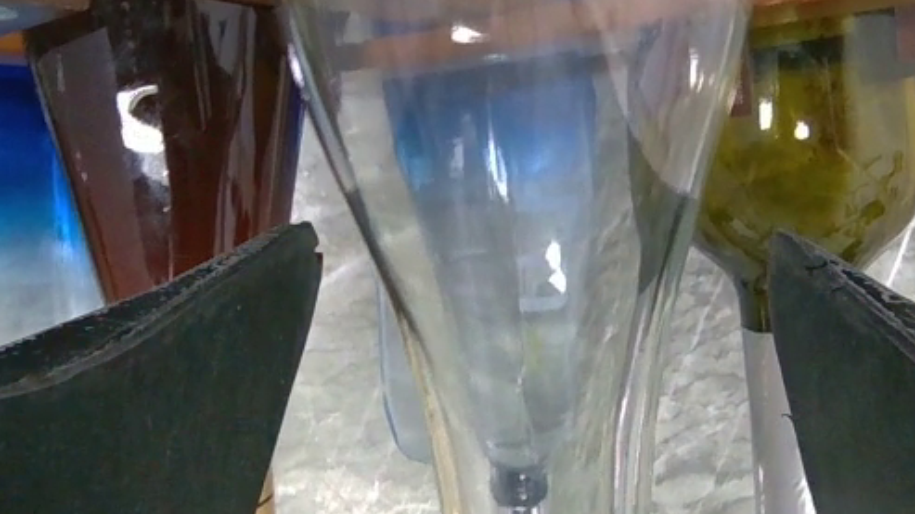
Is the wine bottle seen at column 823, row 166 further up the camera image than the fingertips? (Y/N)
Y.
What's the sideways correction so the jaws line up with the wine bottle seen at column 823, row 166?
Close to 6.6 centimeters to the right.
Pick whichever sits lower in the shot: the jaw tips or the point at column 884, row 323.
The point at column 884, row 323 is lower in the shot.
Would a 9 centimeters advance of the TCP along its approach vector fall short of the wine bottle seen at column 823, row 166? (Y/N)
N
